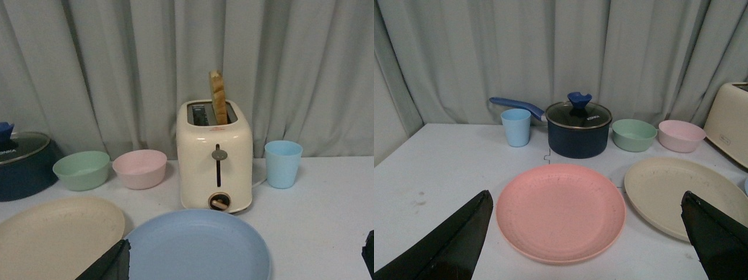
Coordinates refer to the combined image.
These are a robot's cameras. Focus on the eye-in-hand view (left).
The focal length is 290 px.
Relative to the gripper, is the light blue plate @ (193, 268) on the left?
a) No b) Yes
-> b
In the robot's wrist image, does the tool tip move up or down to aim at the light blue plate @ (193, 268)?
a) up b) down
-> b
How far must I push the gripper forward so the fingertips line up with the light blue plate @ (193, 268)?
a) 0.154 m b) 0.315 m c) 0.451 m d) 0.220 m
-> d
